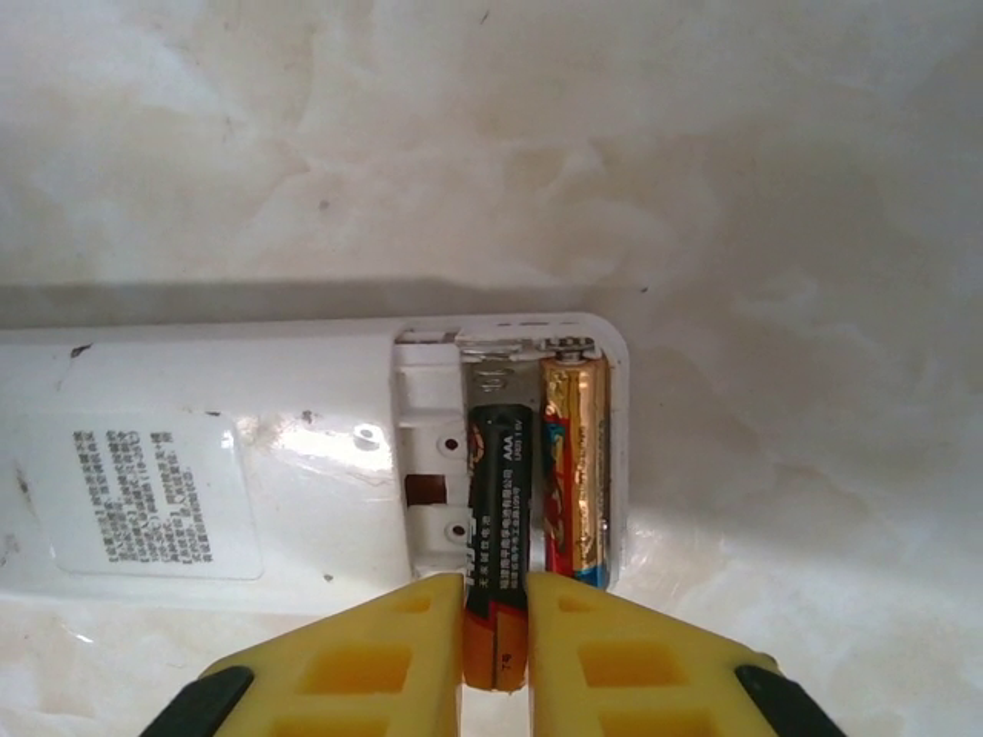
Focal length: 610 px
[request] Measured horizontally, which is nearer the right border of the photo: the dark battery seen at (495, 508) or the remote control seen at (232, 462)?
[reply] the dark battery
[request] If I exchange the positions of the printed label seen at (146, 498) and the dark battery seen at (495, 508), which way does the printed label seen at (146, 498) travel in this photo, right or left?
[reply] right
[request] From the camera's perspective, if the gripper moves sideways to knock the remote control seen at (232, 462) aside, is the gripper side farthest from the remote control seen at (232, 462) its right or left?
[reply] right
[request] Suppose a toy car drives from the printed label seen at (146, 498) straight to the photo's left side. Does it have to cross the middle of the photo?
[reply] no
